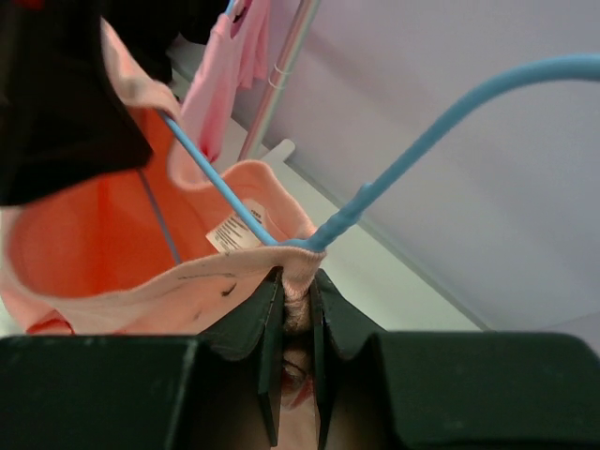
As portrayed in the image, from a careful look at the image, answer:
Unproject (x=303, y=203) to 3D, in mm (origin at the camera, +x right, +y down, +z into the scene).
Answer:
(13, -38, 726)

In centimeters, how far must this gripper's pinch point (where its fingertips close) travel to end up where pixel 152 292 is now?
6.7

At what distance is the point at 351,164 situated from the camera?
0.724m

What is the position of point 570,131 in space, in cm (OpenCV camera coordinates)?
(37.9, -12.7, 50.5)

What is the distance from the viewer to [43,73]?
11.8cm

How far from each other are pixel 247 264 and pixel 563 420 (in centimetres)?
11.3

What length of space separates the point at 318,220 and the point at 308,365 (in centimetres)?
60.9

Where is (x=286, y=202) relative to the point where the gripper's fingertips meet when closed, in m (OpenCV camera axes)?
(-0.005, -0.031, 0.031)

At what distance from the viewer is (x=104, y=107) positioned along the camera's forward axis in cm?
15.0

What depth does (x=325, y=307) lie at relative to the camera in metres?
0.097

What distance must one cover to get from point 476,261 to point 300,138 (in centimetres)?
42.1

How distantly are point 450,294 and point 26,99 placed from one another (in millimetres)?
799

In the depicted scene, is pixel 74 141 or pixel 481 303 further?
pixel 481 303

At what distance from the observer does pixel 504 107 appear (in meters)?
0.528

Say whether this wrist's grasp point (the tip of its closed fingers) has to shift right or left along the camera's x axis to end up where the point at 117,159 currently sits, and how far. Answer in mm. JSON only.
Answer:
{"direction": "left", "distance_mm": 88}

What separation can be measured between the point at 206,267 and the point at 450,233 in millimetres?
648

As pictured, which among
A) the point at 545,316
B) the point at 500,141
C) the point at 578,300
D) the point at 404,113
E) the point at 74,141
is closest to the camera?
the point at 74,141

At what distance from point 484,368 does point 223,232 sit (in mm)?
164

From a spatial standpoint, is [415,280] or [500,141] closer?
[500,141]

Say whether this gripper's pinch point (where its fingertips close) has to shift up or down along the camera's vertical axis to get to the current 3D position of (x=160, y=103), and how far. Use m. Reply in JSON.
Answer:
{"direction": "up", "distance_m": 0.078}

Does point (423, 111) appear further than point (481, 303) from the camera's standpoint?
No

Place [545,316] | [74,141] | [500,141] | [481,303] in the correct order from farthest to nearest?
[481,303], [545,316], [500,141], [74,141]

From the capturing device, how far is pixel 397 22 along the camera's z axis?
53.1 centimetres

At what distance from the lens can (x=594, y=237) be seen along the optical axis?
0.573 meters

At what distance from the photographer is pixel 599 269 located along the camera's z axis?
59.9 cm

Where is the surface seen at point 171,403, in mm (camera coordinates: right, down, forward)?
(-11, 16, 33)

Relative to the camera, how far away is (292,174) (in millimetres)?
753
